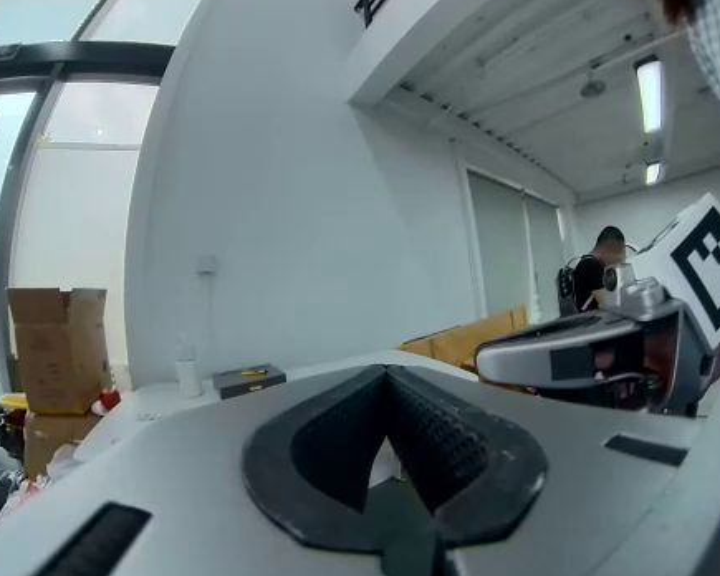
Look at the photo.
<question>i need the depth for the surface at x=308, y=305
[meters]</question>
<answer>1.28m</answer>
<question>closer to camera: the surface at x=459, y=406 or the surface at x=439, y=285?</question>
<answer>The surface at x=459, y=406</answer>
<question>Estimate, in the real 3D scene, the distance from the surface at x=439, y=285 to the surface at x=169, y=268. [meters]</question>
<answer>1.63m</answer>
<question>Under 1m from the camera, the surface at x=320, y=169?</question>
<answer>No</answer>
<question>What's the spatial distance between the surface at x=239, y=115 and the surface at x=310, y=280? [meters]</question>
<answer>0.98m</answer>
